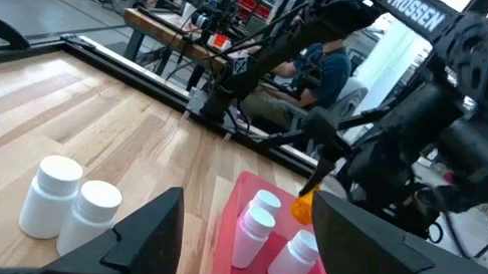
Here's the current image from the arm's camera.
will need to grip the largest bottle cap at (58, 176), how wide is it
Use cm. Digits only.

3.3

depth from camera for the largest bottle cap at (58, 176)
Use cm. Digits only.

27.5

